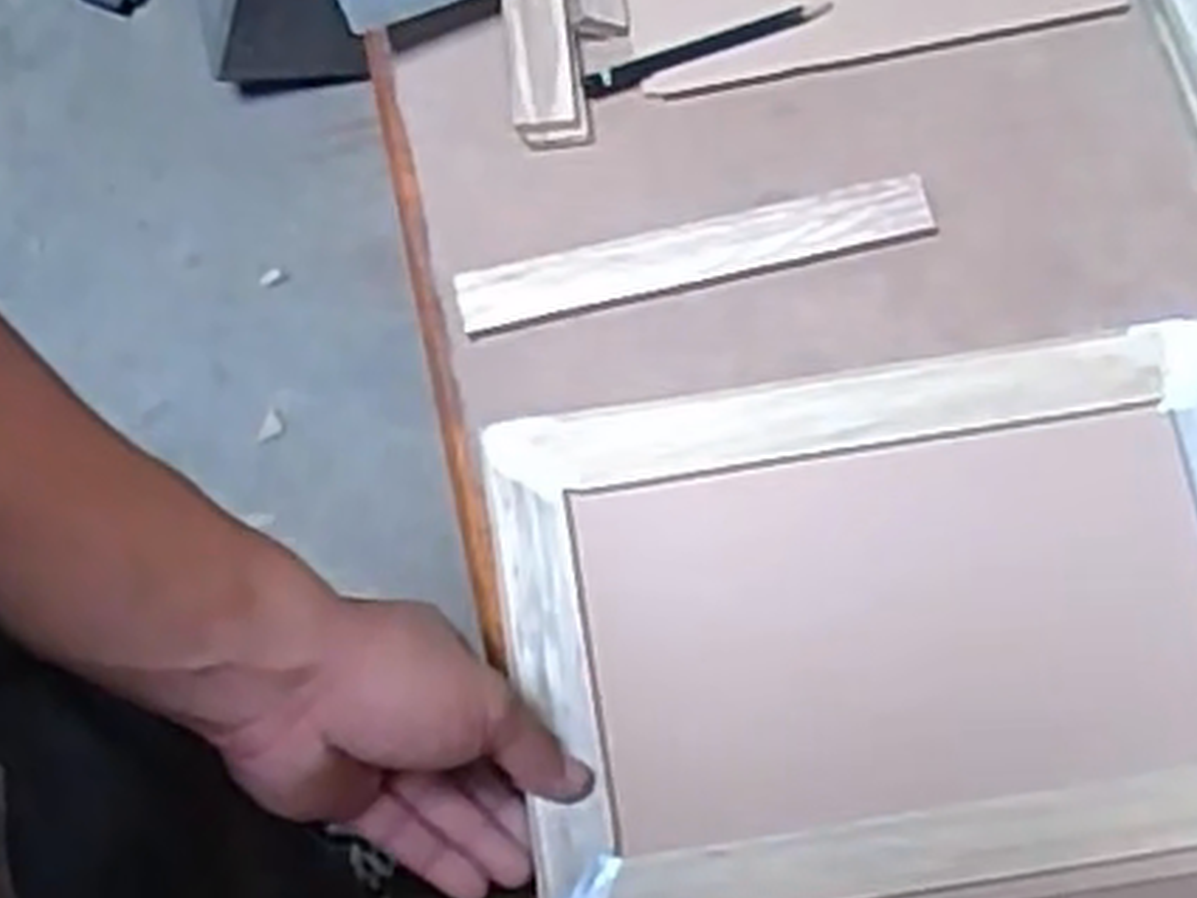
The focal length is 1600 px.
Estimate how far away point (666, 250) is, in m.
0.655
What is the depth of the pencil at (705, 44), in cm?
69.1
